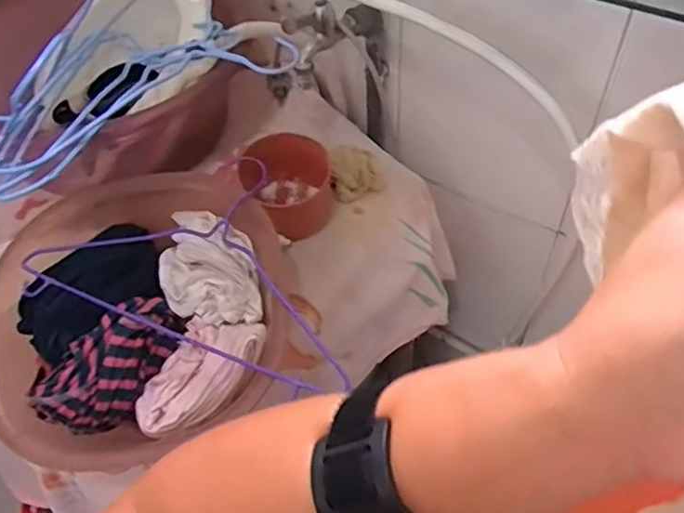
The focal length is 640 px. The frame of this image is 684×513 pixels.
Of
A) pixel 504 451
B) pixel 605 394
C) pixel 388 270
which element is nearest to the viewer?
pixel 605 394

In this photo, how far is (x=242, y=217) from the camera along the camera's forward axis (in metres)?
0.640

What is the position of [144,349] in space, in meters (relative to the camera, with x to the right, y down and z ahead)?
(-0.185, 0.087, 0.595)

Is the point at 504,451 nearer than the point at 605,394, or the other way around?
the point at 605,394

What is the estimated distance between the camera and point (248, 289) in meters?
0.638

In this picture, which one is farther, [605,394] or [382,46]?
[382,46]

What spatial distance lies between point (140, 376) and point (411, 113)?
490 mm

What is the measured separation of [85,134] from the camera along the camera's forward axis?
57.4 cm

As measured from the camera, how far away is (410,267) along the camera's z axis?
0.760 m

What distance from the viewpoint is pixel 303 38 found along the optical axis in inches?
27.16

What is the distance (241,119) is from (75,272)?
0.439m

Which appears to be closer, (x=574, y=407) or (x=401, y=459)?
(x=574, y=407)

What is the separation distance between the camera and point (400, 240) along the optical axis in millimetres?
750

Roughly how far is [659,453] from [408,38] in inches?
26.33

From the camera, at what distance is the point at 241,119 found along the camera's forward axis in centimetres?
100.6

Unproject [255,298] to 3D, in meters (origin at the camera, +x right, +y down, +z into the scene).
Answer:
(-0.087, 0.042, 0.638)

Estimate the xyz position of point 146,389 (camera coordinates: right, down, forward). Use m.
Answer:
(-0.183, 0.125, 0.595)

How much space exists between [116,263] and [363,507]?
19.52 inches

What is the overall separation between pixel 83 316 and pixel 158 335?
0.072 meters

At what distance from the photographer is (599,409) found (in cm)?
18.7

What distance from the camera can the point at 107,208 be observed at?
687 millimetres

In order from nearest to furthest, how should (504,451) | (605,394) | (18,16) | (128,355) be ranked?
1. (605,394)
2. (504,451)
3. (128,355)
4. (18,16)

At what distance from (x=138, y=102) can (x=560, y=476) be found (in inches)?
22.92
